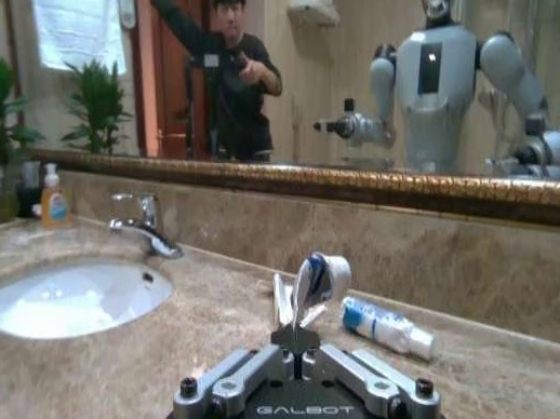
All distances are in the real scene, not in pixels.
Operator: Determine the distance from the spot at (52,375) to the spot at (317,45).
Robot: 245.4 cm
